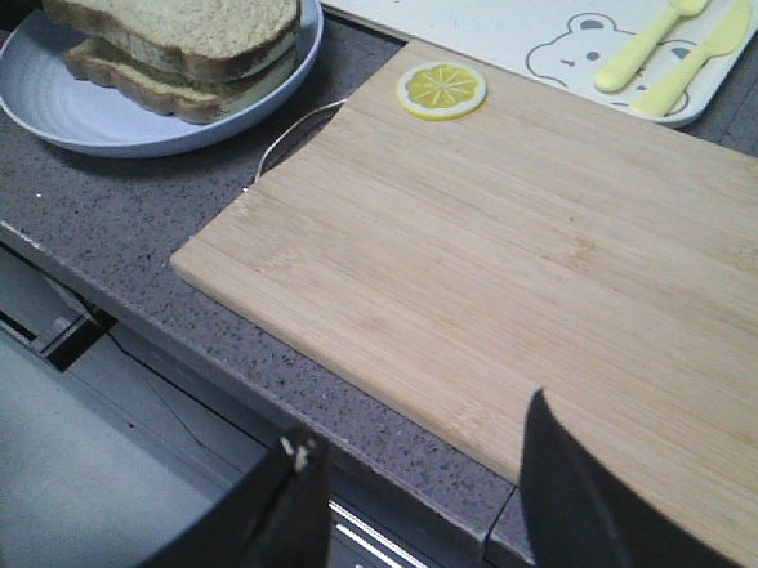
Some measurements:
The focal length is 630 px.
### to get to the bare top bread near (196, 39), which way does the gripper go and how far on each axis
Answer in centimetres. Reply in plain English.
13.8 cm to the left, 8.0 cm up and 33.1 cm forward to reach the bare top bread near (196, 39).

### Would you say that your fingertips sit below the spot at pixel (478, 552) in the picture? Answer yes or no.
No.

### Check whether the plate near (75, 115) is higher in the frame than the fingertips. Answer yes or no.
Yes.

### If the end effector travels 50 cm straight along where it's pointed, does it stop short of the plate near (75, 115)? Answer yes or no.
no

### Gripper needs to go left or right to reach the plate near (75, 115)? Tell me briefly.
It's left for the plate near (75, 115).

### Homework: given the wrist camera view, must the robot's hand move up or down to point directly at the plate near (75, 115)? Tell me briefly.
The answer is up.

